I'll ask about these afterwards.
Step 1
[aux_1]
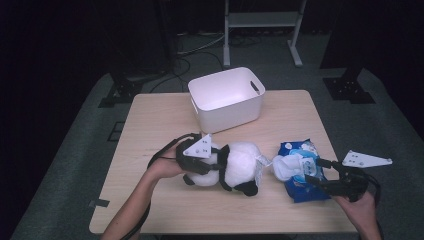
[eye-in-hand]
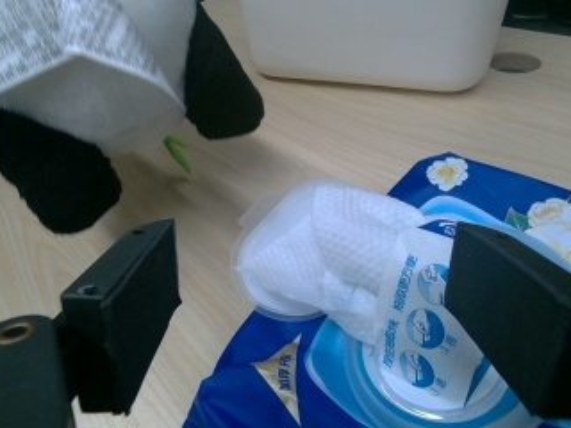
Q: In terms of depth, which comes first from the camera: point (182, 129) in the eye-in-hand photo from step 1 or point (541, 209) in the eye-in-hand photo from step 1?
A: point (541, 209) in the eye-in-hand photo from step 1
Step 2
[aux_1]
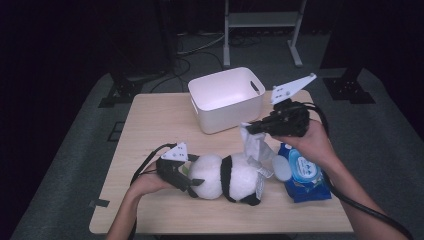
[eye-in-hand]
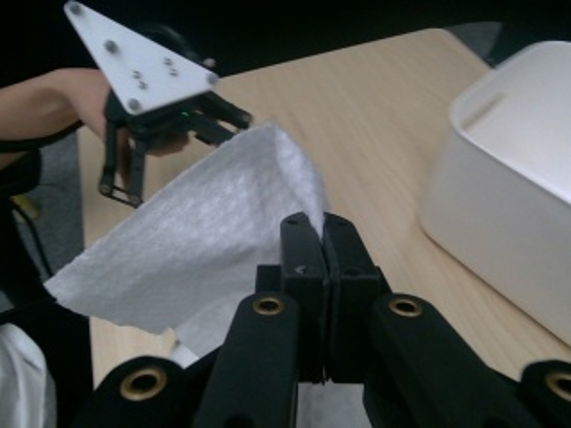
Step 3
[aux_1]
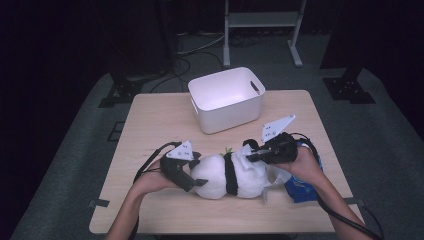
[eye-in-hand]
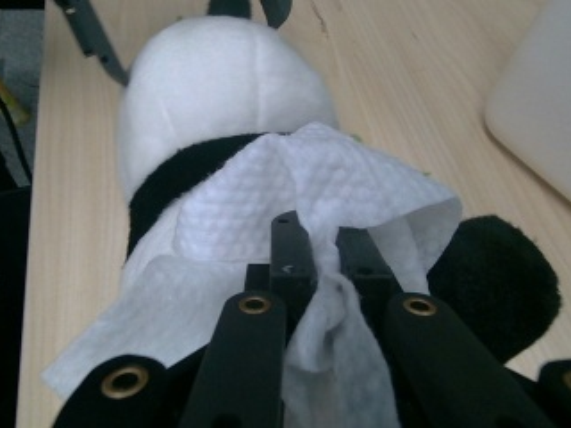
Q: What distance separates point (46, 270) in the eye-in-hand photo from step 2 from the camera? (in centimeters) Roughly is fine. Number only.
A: 79
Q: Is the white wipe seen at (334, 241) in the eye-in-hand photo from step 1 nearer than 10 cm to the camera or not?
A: No.
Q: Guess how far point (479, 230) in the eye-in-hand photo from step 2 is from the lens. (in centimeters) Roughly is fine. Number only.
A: 34
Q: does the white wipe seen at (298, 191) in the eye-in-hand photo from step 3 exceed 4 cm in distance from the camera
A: Yes.
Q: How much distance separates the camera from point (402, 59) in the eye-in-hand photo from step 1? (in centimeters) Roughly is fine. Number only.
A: 36
